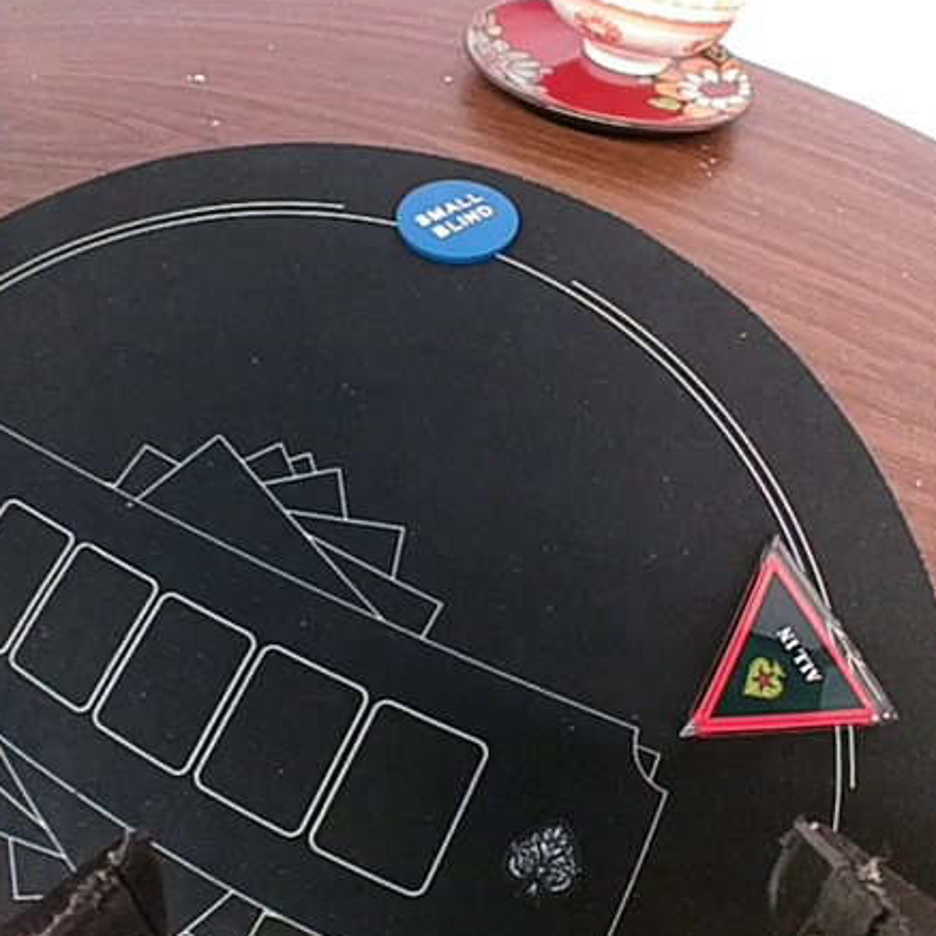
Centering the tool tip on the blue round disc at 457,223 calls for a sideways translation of 0.5 centimeters left.
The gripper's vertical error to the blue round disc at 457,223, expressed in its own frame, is 7.6 centimeters up.
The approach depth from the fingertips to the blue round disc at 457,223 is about 23.2 centimeters.
